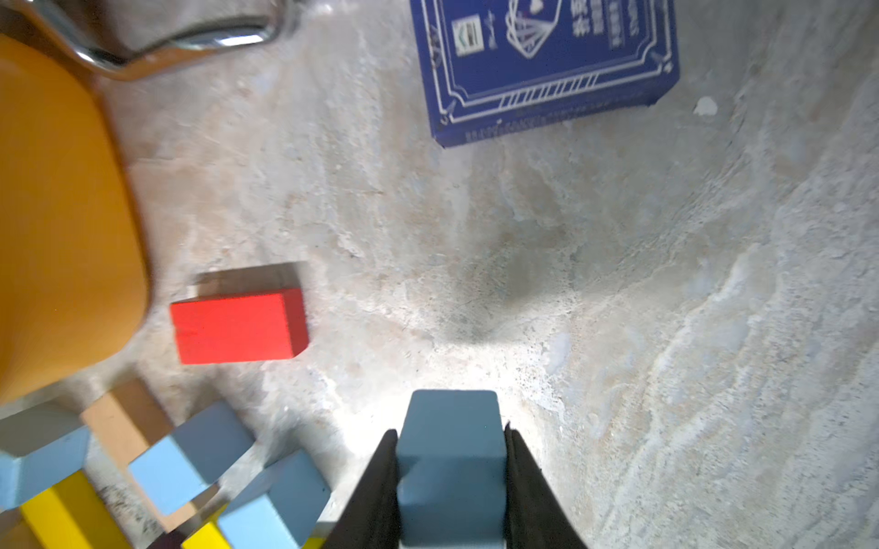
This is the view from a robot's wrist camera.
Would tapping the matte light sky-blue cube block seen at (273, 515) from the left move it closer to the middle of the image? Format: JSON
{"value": "yes"}
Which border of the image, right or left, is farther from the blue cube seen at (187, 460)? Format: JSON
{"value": "right"}
